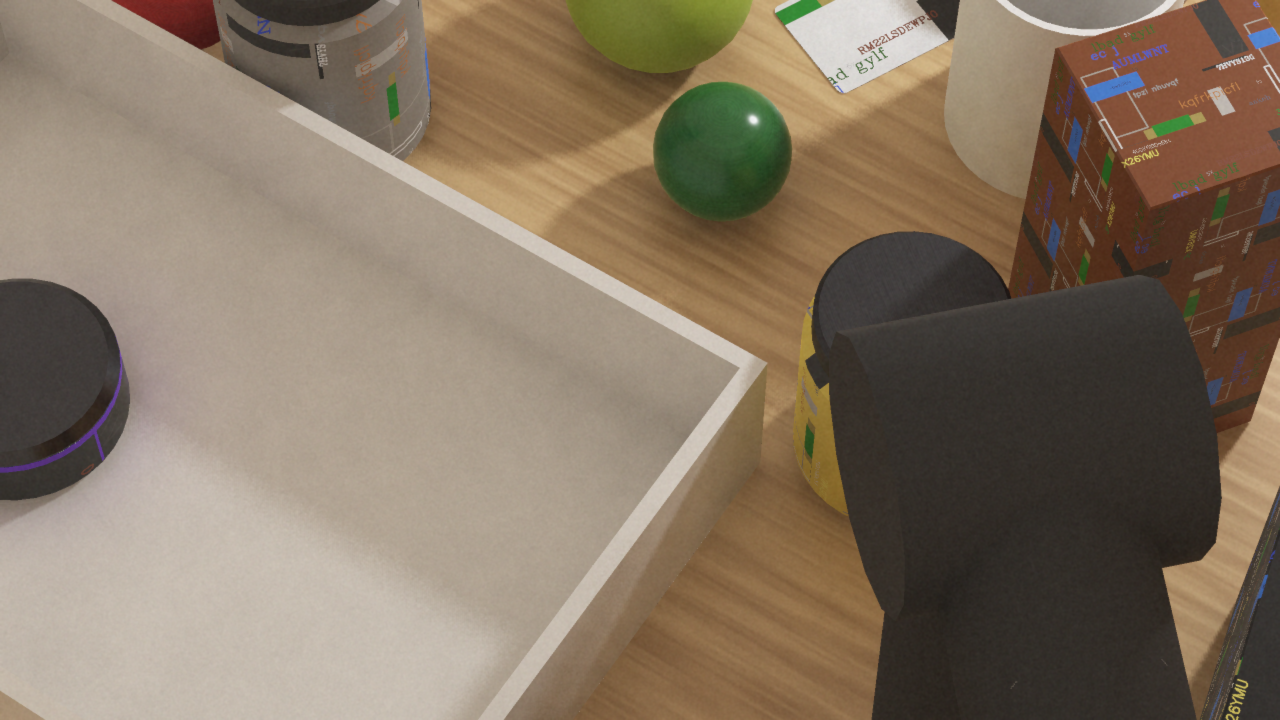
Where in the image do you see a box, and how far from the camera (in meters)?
[1169, 182], 1.023 meters

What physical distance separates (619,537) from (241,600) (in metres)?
0.162

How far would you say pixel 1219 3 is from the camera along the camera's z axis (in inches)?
41.85

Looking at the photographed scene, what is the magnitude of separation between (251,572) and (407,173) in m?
0.165

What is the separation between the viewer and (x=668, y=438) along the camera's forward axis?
1.186 metres

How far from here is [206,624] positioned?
3.753ft

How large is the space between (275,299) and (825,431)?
9.49 inches

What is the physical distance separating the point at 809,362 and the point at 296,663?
22.4 centimetres

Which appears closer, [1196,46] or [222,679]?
[1196,46]

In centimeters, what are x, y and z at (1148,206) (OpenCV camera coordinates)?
(17.2, -5.2, 101.9)

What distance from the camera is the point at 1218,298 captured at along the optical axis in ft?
3.585

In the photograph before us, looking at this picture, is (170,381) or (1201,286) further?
(170,381)

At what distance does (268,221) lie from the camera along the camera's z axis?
1.240 metres

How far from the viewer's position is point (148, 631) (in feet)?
3.748

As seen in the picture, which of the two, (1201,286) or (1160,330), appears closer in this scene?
(1160,330)

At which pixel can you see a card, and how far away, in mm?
[867,34], 1293 mm

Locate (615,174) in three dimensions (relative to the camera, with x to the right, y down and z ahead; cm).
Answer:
(-1.0, -7.7, 125.6)

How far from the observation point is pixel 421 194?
116.2 cm

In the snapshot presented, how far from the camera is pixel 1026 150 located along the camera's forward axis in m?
1.222
